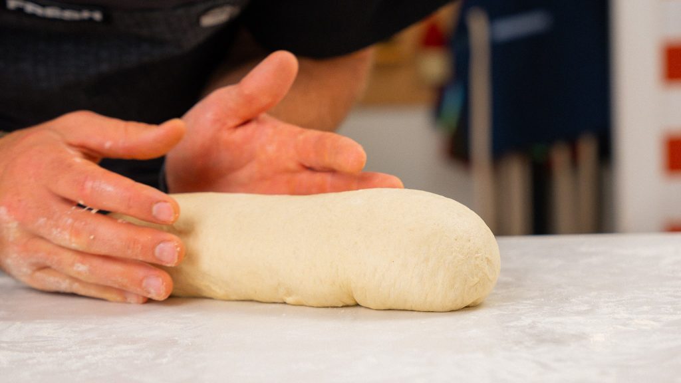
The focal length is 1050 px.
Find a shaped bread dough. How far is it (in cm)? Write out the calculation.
Location: (336, 249)
Edges: (129, 219), (499, 260)
Size in pixels = sqrt((499 - 129)**2 + (260 - 219)**2) = 372 px
Physical size ~ 25.0 cm
Depth = focal length * physical size / size in pixels = 1050 * 25.0 / 372 = 70.6 cm
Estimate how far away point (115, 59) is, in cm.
95.9
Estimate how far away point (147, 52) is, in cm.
95.9
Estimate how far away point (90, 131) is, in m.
0.77
